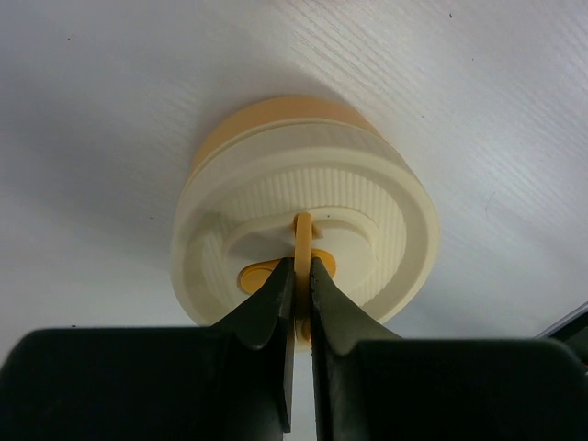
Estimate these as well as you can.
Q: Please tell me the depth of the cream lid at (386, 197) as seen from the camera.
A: 134 millimetres
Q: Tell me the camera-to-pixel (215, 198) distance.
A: 129 millimetres
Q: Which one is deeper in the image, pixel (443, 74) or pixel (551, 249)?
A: pixel (551, 249)
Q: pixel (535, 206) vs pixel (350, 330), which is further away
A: pixel (535, 206)
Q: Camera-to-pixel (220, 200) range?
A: 130 millimetres
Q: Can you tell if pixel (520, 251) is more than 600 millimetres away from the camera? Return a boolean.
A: false
